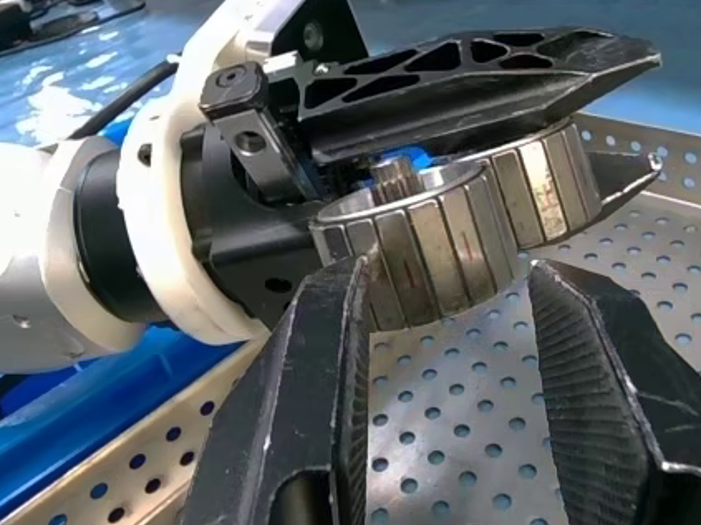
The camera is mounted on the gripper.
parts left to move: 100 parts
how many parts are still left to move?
100 parts
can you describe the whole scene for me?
a robot arm with a white and black wrist reaches in from the left, with its black gripper around round, segmented metal parts. another pair of black, ridged jaws comes up from the bottom of the view. underneath is a metal tray full of small holes, with bright blue surfaces around it.
Please identify which of the point at (355, 224) and the point at (295, 370) is nearest the camera.
point at (295, 370)
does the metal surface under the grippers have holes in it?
yes, it's covered in small round holes.
Need depth of the spot at (459, 222) from the camera. [centimetres] Roughly is fine. Just the number.
11
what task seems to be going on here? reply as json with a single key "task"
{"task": "handling round metal parts with robot grippers over a perforated metal tray"}
